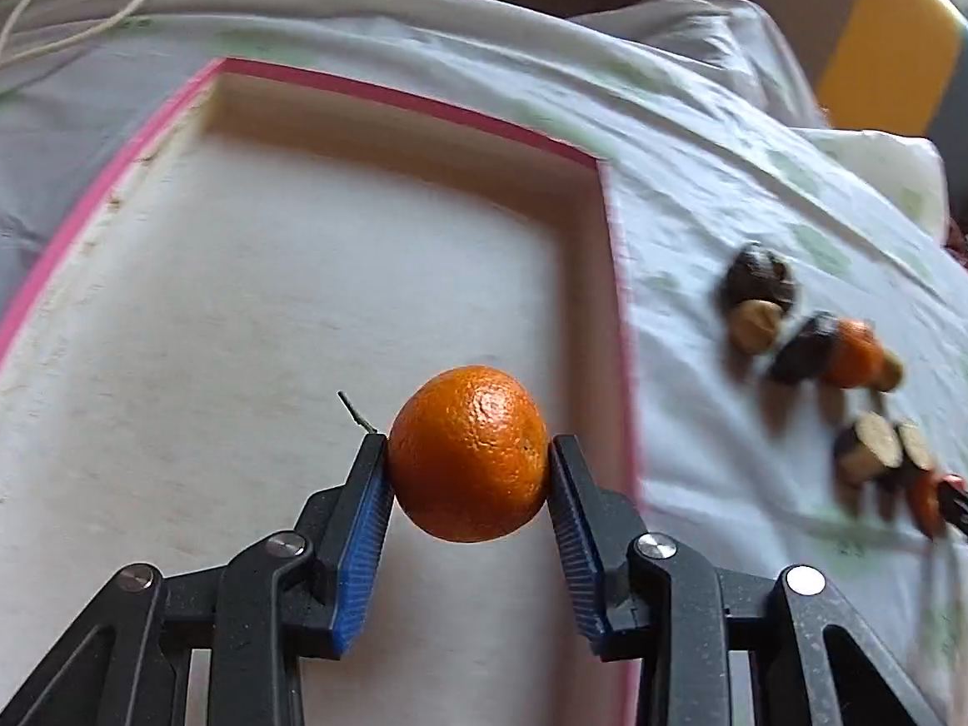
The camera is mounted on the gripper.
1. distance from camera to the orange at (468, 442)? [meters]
0.099m from the camera.
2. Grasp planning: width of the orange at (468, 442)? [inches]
Something like 1.3in.
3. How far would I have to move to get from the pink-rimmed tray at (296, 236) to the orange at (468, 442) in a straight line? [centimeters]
About 12.1cm.
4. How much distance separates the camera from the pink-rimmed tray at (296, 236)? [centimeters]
Maybe 18.5cm.
